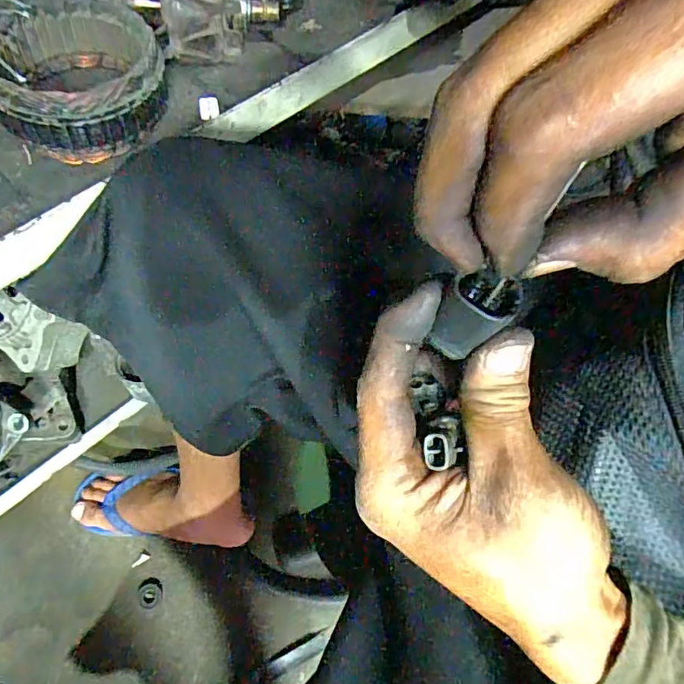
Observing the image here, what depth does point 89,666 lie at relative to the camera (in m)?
0.592

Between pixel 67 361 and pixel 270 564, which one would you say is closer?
pixel 67 361

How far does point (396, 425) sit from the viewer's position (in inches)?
7.64

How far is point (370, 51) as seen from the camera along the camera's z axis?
1.678ft

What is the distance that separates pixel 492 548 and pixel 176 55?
0.430 m

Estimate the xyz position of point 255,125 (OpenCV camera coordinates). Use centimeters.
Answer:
(-7.7, -18.2, 44.3)

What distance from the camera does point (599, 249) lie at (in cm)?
15.0

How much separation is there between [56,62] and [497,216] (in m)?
0.446

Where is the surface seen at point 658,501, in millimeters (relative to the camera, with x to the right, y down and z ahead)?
(153, 80, 272)

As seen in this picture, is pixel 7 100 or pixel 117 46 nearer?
pixel 7 100

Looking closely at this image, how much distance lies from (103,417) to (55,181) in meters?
0.322

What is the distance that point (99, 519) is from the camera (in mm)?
641

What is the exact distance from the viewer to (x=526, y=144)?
4.96 inches

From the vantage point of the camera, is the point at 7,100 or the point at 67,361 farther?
the point at 67,361

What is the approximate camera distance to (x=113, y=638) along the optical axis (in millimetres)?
611

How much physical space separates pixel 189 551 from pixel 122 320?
394mm

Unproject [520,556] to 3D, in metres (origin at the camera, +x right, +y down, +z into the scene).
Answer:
(0.061, 0.076, 0.186)

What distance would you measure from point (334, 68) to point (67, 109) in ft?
0.784

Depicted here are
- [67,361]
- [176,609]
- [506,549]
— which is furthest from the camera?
[176,609]

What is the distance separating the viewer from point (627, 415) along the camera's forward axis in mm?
277

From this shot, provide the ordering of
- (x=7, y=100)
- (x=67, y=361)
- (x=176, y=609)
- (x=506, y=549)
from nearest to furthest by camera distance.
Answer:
(x=506, y=549) < (x=7, y=100) < (x=67, y=361) < (x=176, y=609)

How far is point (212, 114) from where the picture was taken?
16.83 inches

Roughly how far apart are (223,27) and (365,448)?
0.379 metres
